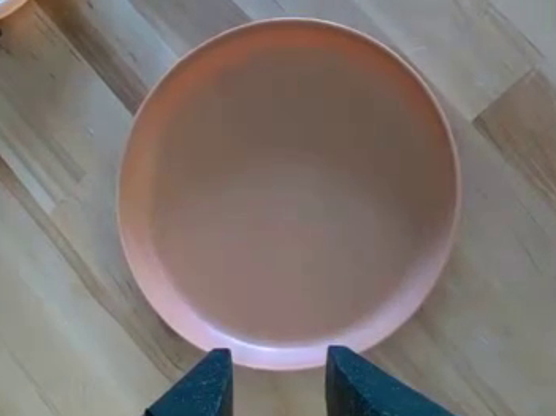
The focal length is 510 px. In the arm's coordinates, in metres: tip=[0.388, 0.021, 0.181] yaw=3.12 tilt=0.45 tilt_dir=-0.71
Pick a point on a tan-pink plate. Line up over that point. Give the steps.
Tan-pink plate: pixel (290, 185)
Spot straight below the gripper: (367, 291)
Offset right in the image: about -0.043 m
Offset up in the image: about 0.059 m
Image right, in the arm's axes = (cos(yaw), sin(yaw)) = (cos(3.12), sin(3.12)) = (-1.000, 0.022)
Image up, in the arm's axes = (-sin(yaw), cos(yaw)) = (-0.022, -1.000)
Move = offset right * image right + offset up * image up = -0.043 * (-1.000, 0.022) + 0.059 * (-0.022, -1.000) = (0.042, -0.060) m
Goal = tip + move = (0.388, 0.021) + (0.042, -0.060) = (0.430, -0.039) m
Distance to move = sqrt(0.042^2 + (-0.060)^2) = 0.073 m
Lined up before the move (within 0.02 m)? 0.073 >= 0.02, so no
